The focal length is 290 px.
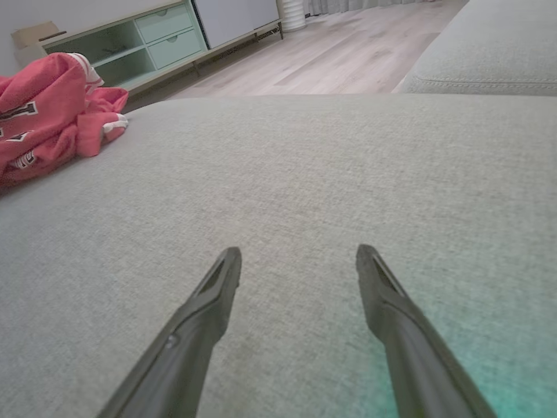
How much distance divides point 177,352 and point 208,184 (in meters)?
0.15

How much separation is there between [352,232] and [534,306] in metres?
0.07

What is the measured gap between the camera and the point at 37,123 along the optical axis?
308mm

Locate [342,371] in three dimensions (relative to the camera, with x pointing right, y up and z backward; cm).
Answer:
(2.1, -5.3, -8.9)

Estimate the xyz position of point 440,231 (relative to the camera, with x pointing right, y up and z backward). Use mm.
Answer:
(70, -10, -120)

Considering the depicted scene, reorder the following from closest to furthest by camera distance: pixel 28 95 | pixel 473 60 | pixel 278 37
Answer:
pixel 28 95
pixel 473 60
pixel 278 37

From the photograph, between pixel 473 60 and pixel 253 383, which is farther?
pixel 473 60

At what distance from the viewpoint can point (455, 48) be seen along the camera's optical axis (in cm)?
43.0

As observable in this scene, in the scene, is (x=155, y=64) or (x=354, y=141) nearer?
(x=354, y=141)

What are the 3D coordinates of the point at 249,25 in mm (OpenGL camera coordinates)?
(-234, 1482, -2439)

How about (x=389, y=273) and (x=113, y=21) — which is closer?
(x=389, y=273)

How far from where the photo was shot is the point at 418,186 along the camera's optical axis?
14.7 centimetres

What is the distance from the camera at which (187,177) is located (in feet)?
0.73

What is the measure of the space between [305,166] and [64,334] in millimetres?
161

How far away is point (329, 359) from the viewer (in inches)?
3.67

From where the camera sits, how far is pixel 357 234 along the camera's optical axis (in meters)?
0.13

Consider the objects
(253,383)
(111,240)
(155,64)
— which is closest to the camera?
(253,383)

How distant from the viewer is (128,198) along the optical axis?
0.22m

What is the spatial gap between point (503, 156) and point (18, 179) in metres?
0.44

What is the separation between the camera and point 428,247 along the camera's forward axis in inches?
4.53

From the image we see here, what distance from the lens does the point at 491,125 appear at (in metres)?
0.18

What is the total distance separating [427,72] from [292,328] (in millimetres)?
464

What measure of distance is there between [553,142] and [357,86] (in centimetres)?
138.4
